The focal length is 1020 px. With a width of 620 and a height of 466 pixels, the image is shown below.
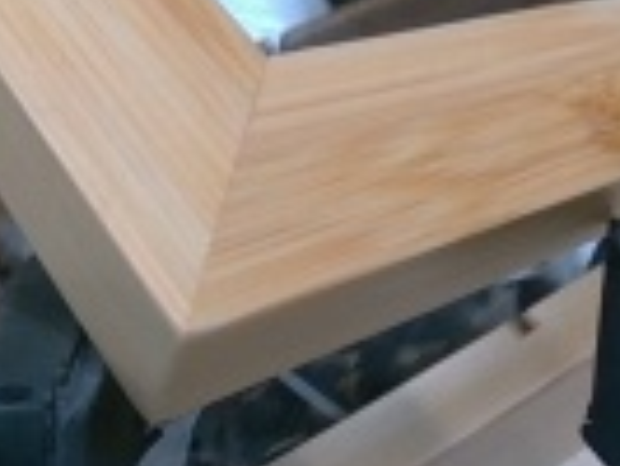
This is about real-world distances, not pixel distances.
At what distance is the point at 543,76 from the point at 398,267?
3.9cm

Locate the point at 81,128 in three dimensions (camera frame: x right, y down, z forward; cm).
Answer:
(-1.9, -0.9, 8.4)

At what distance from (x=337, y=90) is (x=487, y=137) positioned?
0.015 m

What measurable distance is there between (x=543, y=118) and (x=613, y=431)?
0.032 meters

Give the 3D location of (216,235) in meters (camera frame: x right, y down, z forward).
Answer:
(-0.007, 0.000, 0.081)

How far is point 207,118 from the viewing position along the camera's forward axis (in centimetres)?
8.9

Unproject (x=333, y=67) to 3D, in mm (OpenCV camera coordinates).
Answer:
(2, -16, 98)

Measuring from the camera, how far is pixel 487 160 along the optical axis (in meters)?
0.096

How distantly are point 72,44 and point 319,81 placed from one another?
0.023 meters

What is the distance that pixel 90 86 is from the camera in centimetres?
8.7

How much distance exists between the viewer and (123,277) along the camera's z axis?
77 mm

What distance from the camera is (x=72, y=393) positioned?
7.5 centimetres

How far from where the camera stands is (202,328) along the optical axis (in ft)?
0.245

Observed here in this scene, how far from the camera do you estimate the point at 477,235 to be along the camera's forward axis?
0.294 ft

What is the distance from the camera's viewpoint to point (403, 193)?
90 mm

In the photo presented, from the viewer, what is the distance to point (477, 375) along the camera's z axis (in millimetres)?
150
